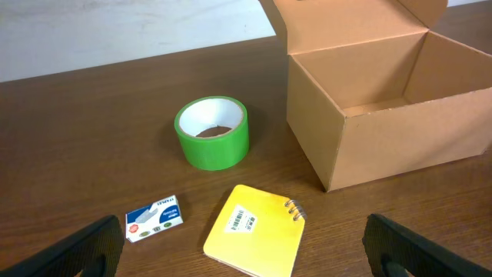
In image terms, the vertical direction the yellow spiral notebook at pixel (254, 239) must move to reach the green tape roll at pixel (216, 152) is up.
The correct sideways move for the gripper to line up with the green tape roll at pixel (216, 152) is to the left.
